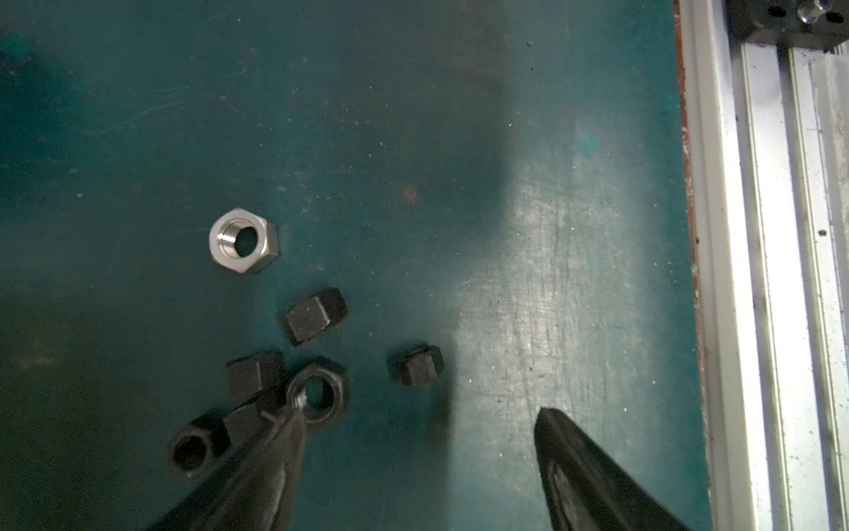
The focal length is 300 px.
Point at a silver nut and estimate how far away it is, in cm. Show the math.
Pixel: (237, 220)
Edge pixels: (232, 269), (255, 215)
Size in the image = √((255 - 232)² + (269 - 215)²) = 59 px
True size ≈ 2.3 cm
Distance from the camera = focal length × true size / size in the image = 300 × 2.3 / 59 = 11.7 cm
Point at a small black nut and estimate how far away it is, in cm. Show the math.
Pixel: (254, 373)
Edge pixels: (250, 356), (259, 392)
Size in the image = √((259 - 250)² + (392 - 356)²) = 37 px
True size ≈ 1.3 cm
Distance from the camera = focal length × true size / size in the image = 300 × 1.3 / 37 = 10.5 cm
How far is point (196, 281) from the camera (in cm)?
12.9
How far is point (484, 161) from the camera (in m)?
0.146
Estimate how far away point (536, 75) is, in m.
0.153
